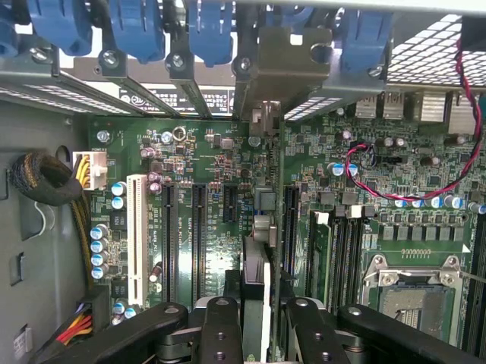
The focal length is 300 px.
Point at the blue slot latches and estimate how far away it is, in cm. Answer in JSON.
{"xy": [137, 30], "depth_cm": 7.5}
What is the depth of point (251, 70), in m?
0.091
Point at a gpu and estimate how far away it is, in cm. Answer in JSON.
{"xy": [258, 277], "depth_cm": 12.8}
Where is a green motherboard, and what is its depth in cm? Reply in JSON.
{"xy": [205, 159], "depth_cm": 20.2}
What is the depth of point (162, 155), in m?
0.200
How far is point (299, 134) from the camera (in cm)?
20.3
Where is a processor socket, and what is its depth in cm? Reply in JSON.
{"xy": [414, 291], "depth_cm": 21.7}
